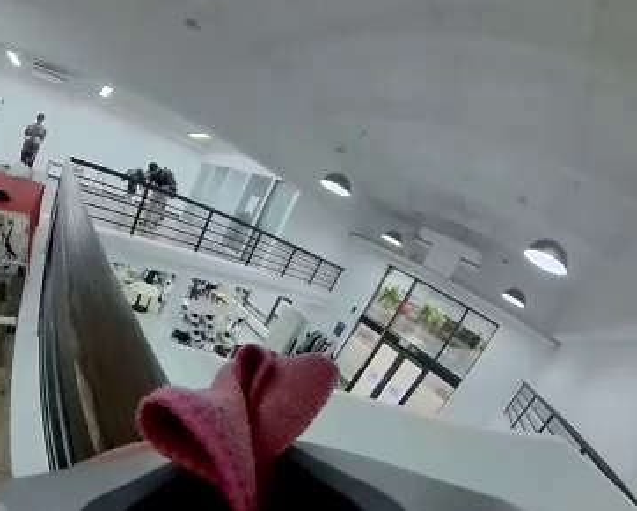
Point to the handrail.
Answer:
(90, 344)

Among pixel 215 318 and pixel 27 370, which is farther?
pixel 215 318

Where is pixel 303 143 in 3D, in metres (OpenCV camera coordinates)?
(-0.229, -2.106, 4.992)

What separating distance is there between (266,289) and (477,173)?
15.118 ft

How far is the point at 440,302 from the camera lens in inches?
270.54

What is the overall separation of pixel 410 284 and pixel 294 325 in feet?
11.73

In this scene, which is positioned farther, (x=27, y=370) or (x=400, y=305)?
(x=400, y=305)

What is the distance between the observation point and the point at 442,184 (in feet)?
15.17

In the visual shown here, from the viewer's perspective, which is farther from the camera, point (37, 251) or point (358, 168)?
point (358, 168)

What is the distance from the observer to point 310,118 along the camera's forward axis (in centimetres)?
458.4

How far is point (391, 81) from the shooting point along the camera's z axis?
124.89 inches

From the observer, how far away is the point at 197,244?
14.725 ft

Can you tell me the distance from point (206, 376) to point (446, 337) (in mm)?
6244

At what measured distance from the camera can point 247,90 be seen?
3.81 m

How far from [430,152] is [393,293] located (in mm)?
4387

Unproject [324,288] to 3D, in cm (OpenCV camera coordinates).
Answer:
(20.0, 97.1, 808.6)

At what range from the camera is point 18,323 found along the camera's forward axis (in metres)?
0.84

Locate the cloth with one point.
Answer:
(243, 399)

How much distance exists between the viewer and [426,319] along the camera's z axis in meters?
6.89
